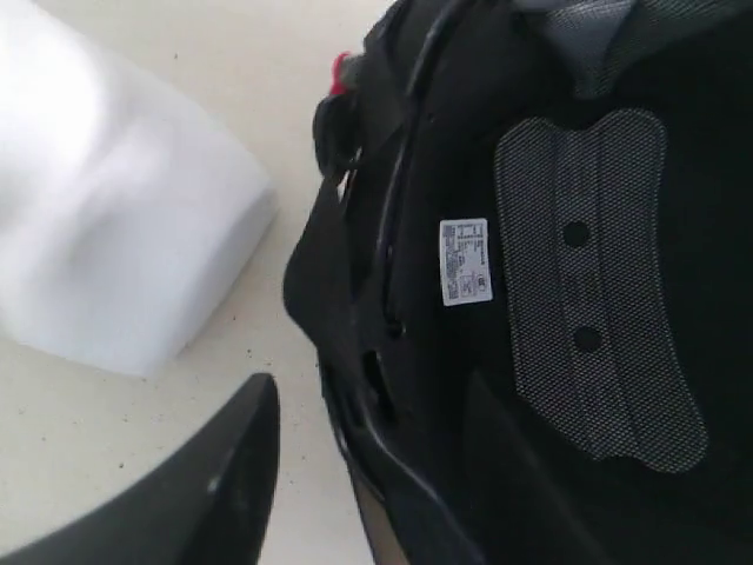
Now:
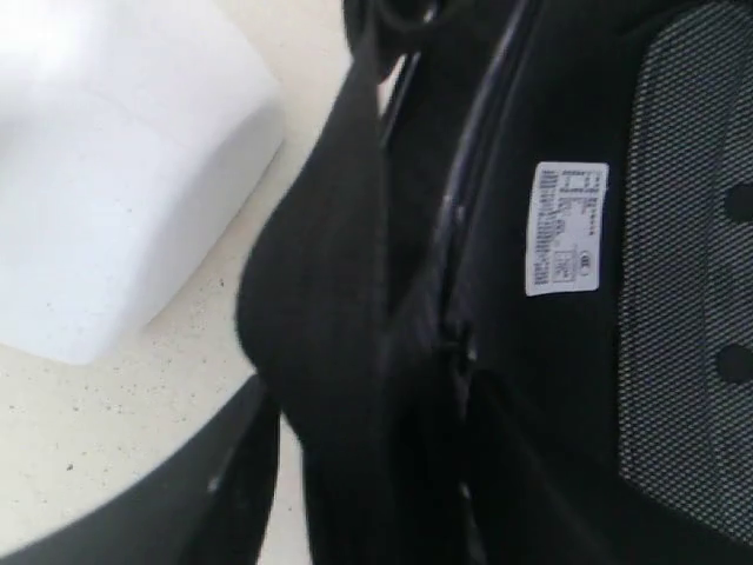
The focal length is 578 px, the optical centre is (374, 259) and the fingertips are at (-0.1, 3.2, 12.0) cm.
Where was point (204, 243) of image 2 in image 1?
[221, 291]
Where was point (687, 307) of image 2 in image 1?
[551, 305]
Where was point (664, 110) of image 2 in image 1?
[513, 182]
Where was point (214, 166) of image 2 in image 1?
[234, 233]
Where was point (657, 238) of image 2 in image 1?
[524, 262]
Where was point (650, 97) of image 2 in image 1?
[503, 175]
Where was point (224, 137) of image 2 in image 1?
[239, 215]
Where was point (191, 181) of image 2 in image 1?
[219, 244]
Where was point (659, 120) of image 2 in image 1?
[511, 189]
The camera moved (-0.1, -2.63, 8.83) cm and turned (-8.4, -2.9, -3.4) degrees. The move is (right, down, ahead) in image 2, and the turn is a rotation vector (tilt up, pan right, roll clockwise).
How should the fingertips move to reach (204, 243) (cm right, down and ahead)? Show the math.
Same point in image 1: (221, 291)
Lens distortion: small
Corrected for the turn = (221, 291) rotated by (8.4, 2.9, 3.4) degrees = (252, 198)
Disparity in x = 252 - 204 = 48 px
Pixels from centre = 252 - 374 = -122 px
Depth = (focal length · move right - pixels from centre · move ahead) / disparity = (578 · (-0.1) - (-122) · 8.83) / 48 = (-57.8 - (-1077.26)) / 48 = 1019.46 / 48 = 21.2 cm
Right of the camera = (x - centre x) · depth / focal length = (204 - 374) · 21.2 / 578 = -6.2 cm
Down from the camera = (y - centre y) · depth / focal length = (243 - 259) · 21.2 / 578 = -0.6 cm
From the fingertips = (right, down, depth) - fingertips = (-6.2, -0.6, 21.2) - (-0.1, 3.2, 12.0) = (-6.1, -3.8, 9.2) cm
Between the fingers? no
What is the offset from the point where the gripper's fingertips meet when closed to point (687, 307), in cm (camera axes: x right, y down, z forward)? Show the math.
Same point in image 1: (551, 305)
Lens distortion: small
Corrected for the turn = (551, 305) rotated by (8.4, 2.9, 3.4) degrees = (583, 232)
Disparity in x = 583 - 687 = -104 px
Pixels from centre = 583 - 374 = 209 px
Depth = (focal length · move right - pixels from centre · move ahead) / disparity = (578 · (-0.1) - 209 · 8.83) / (-104) = (-57.8 - 1845.47) / (-104) = -1903.27 / (-104) = 18.3 cm
Right of the camera ≈ 9.7 cm
Down from the camera ≈ 1.5 cm
From the fingertips = (right, down, depth) - fingertips = (9.7, 1.5, 18.3) - (-0.1, 3.2, 12.0) = (9.8, -1.7, 6.3) cm
Between the fingers? no
